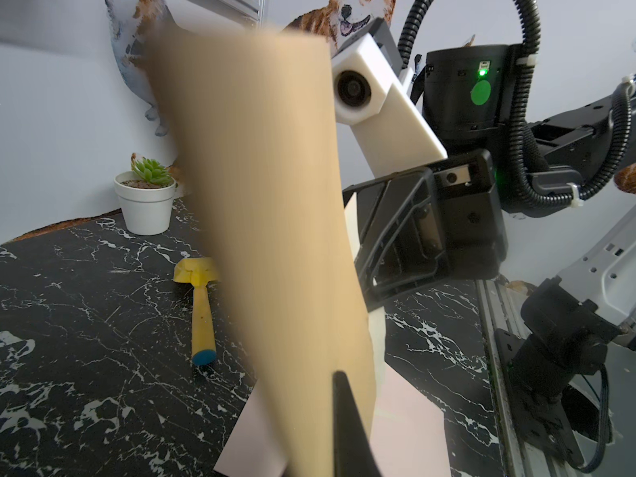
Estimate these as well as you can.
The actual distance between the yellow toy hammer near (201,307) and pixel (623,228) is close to five hundred nine millimetres.
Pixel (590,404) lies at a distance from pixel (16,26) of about nine hundred twenty-one millimetres.
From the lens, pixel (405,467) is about two hundred sixty-eight millimetres away.
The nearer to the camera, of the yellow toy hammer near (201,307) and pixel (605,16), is the yellow toy hammer near (201,307).
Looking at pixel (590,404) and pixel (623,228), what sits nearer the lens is pixel (623,228).
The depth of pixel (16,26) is three hundred sixty-eight millimetres.
